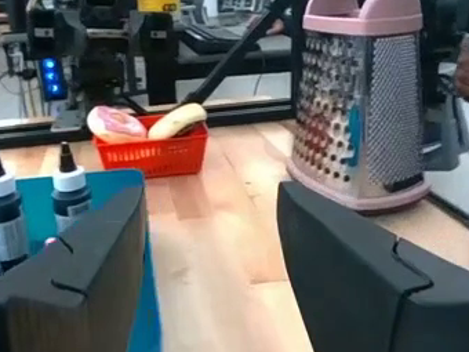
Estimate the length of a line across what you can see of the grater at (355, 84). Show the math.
Real size ~ 12.2 cm
Edge pixels: (300, 86), (420, 82)
Size in pixels = sqrt((420 - 300)**2 + (86 - 82)**2) = 120 px
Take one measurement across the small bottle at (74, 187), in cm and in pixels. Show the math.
Real size ~ 2.9 cm
Edge pixels: (54, 187), (88, 187)
Size in pixels = 88 - 54 = 34 px
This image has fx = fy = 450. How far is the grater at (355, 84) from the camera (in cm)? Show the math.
Depth = focal length * real size / size in pixels = 450 * 12.2 / 120 = 45.8 cm
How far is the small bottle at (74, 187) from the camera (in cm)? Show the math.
Depth = focal length * real size / size in pixels = 450 * 2.9 / 34 = 38.4 cm
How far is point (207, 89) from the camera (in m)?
0.761
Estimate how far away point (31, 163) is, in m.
0.670
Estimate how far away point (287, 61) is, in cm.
111.9
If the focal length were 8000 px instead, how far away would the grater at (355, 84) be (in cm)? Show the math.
Depth = focal length * real size / size in pixels = 8000 * 12.2 / 120 = 813.3 cm
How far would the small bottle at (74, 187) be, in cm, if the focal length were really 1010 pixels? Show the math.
Depth = focal length * real size / size in pixels = 1010 * 2.9 / 34 = 86.1 cm
